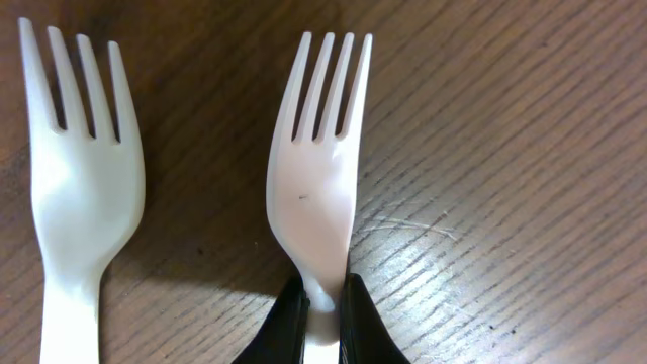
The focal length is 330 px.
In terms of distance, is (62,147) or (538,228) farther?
(538,228)

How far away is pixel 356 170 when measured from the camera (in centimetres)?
8.6

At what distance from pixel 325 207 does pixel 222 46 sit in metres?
0.047

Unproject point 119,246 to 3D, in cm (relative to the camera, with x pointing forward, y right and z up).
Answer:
(8.3, -5.1, -1.7)

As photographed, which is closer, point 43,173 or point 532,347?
point 43,173

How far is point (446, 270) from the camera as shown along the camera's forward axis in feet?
0.330

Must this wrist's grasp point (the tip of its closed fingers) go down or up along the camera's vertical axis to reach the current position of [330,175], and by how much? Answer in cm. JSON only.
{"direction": "up", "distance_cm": 3.6}

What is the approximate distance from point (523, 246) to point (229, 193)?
89 mm

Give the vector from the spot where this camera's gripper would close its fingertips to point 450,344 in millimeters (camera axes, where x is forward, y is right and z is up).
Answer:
(15, 44, -20)

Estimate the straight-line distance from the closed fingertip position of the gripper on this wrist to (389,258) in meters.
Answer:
0.024

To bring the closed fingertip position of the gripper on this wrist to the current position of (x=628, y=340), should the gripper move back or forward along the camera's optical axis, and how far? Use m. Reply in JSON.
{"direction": "forward", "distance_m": 0.021}

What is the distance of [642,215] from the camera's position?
10.0 cm

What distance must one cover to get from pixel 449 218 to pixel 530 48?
49mm

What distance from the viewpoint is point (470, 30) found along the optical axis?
0.080m

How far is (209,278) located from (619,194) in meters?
0.124

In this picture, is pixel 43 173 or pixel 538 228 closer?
pixel 43 173

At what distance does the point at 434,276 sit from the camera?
0.101 metres

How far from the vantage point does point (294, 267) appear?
0.316 feet

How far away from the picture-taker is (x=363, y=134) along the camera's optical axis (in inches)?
3.38

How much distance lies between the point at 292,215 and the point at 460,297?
0.062m

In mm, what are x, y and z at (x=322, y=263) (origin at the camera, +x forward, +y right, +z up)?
(90, 1, -23)

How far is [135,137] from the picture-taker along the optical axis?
0.080m

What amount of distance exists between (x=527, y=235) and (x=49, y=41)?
0.445 feet

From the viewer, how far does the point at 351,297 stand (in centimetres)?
8.0

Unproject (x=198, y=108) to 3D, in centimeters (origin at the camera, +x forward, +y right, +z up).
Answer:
(8.1, -3.0, 1.8)
